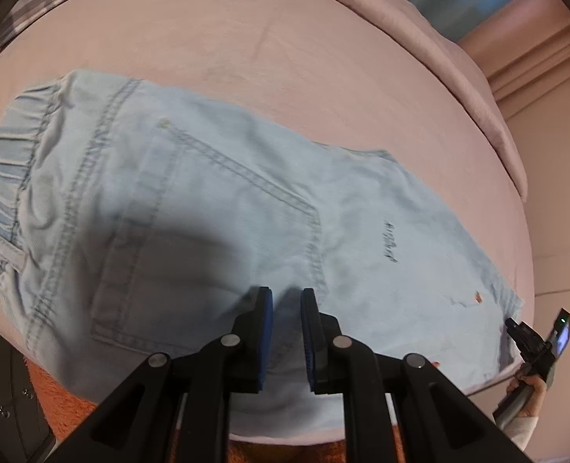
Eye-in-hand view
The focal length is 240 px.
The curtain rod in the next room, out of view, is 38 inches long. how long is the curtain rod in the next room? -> The curtain rod is 38 inches long.
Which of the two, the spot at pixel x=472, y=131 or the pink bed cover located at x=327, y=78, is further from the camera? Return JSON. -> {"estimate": "spot at pixel x=472, y=131"}
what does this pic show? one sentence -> A pale denim garment laid out on a pink cover, seen from above by a gripper camera.
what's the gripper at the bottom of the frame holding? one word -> Nothing
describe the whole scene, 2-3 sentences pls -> A light blue denim garment with visible seams is spread out on a pink cover that looks like bedding. Black gripper fingers reach in from the bottom edge, and another black gripper-like tool shows at the right edge. An orange-brown patterned surface is visible below the cover.
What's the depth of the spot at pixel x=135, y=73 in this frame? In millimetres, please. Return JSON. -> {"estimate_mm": 125}
